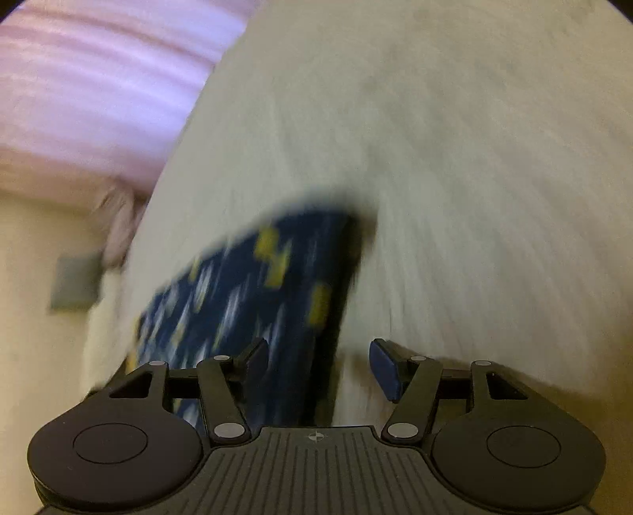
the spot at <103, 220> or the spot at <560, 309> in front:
the spot at <560, 309>
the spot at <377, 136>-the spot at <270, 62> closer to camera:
the spot at <377, 136>
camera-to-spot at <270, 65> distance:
15.8 inches
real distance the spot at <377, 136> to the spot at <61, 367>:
75.8 inches
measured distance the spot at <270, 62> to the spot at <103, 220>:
70.8 inches
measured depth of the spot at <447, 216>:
5.9 inches
